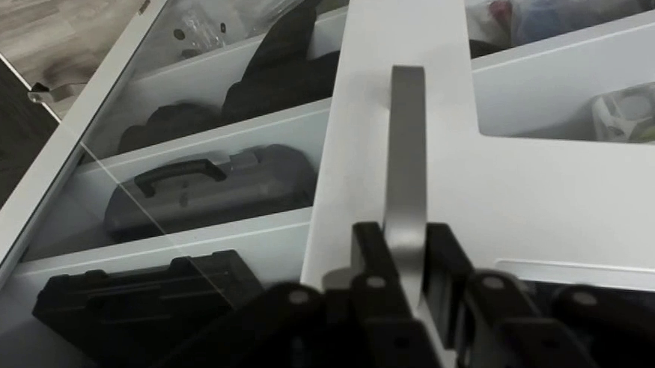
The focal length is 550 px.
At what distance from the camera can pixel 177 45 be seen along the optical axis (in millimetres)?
1254

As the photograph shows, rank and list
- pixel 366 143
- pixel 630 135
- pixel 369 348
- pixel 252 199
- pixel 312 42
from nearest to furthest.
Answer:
pixel 369 348 → pixel 366 143 → pixel 630 135 → pixel 252 199 → pixel 312 42

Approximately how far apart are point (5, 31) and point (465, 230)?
1812 millimetres

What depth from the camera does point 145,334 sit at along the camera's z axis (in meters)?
0.703

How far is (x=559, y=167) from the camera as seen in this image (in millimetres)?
216

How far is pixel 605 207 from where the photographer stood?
0.667 feet

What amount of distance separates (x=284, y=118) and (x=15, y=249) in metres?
0.415

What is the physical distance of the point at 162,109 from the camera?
105.7 cm

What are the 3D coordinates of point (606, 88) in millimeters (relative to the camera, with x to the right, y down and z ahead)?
(331, -113, 673)

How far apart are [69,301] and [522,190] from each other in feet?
2.165

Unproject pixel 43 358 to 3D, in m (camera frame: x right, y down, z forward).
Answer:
(-0.394, 0.243, 0.739)

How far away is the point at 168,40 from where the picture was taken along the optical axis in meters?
1.219

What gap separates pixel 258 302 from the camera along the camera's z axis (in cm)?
11.7

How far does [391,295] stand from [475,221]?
8.7 centimetres

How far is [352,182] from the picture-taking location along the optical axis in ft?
0.700

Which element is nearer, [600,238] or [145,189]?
[600,238]

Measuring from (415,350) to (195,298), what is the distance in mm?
593

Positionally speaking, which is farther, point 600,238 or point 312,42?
point 312,42

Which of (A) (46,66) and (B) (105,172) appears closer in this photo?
(B) (105,172)

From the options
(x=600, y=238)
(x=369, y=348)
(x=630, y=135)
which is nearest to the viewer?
(x=369, y=348)

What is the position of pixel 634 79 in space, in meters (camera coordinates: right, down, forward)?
(0.355, -0.121, 0.660)

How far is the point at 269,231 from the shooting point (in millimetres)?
625

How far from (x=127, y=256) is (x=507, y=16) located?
68.0 centimetres
